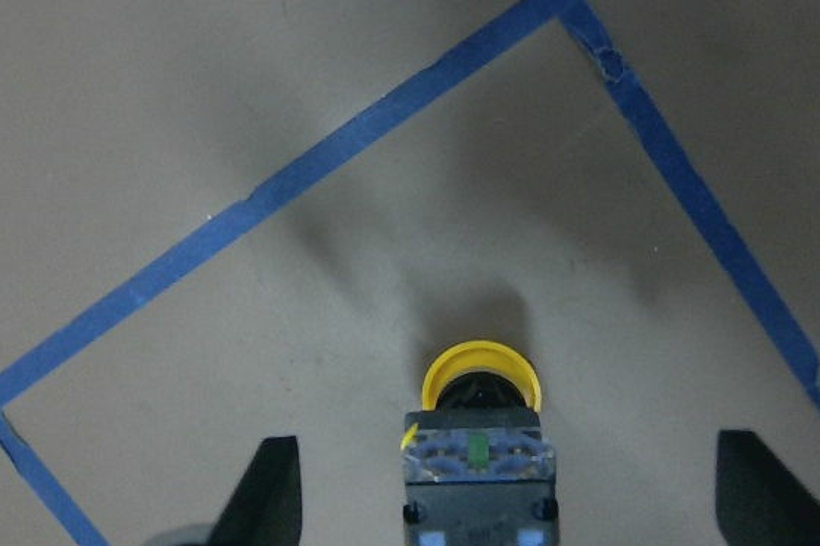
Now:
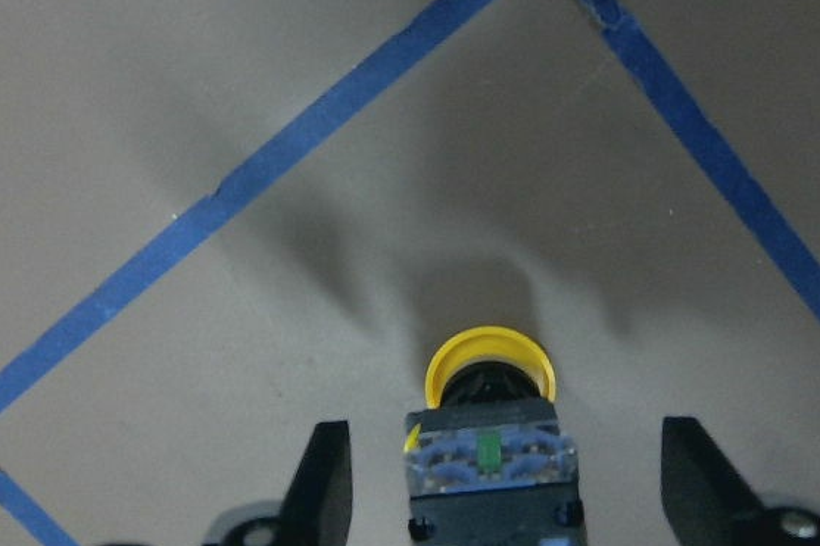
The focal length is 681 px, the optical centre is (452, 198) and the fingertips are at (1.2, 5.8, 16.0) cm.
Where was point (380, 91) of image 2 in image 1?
[404, 119]
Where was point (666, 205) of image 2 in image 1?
[651, 242]
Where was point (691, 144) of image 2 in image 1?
[677, 190]
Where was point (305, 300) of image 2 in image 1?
[320, 304]
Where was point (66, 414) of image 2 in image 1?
[91, 393]
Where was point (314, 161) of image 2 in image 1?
[339, 177]
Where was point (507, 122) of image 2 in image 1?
[514, 162]
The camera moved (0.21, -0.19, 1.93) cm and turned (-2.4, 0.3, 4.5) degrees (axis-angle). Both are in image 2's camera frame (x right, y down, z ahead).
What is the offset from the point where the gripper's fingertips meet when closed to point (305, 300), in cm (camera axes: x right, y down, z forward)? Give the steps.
Match in image 1: (320, 304)
Lens distortion: small
With the camera's turn undone = (320, 304) rotated by (2.4, -0.3, -4.5) degrees = (325, 285)
Shift in x = 325 − 305 = 20 px
Pixels from centre = 325 − 452 = -127 px
Depth = (focal length × move right − pixels from centre × move ahead) ÷ shift = (681 × 0.21 − (-127) × 1.93) ÷ 20 = (143.01 − (-245.11)) ÷ 20 = 388.12 ÷ 20 = 19.4 cm
Right of the camera = (x − centre x) × depth ÷ focal length = (305 − 452) × 19.4 ÷ 681 = -4.2 cm
Down from the camera = (y − centre y) × depth ÷ focal length = (300 − 198) × 19.4 ÷ 681 = 2.9 cm
Offset = (right, down, depth) − fingertips = (-4.2, 2.9, 19.4) − (1.2, 5.8, 16.0) = (-5.4, -2.9, 3.4) cm
Between the fingers? no
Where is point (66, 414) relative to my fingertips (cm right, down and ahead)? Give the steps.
Match in image 1: (91, 393)
Lens distortion: small
With the camera's turn undone = (91, 393) rotated by (2.4, -0.3, -4.5) degrees = (106, 390)
Shift in x = 106 − 66 = 40 px
Pixels from centre = 106 − 452 = -346 px
Depth = (focal length × move right − pixels from centre × move ahead) ÷ shift = (681 × 0.21 − (-346) × 1.93) ÷ 40 = (143.01 − (-667.78)) ÷ 40 = 810.79 ÷ 40 = 20.3 cm
Right of the camera = (x − centre x) × depth ÷ focal length = (66 − 452) × 20.3 ÷ 681 = -11.5 cm
Down from the camera = (y − centre y) × depth ÷ focal length = (414 − 198) × 20.3 ÷ 681 = 6.4 cm
Offset = (right, down, depth) − fingertips = (-11.5, 6.4, 20.3) − (1.2, 5.8, 16.0) = (-12.7, 0.6, 4.3) cm
Between the fingers? no
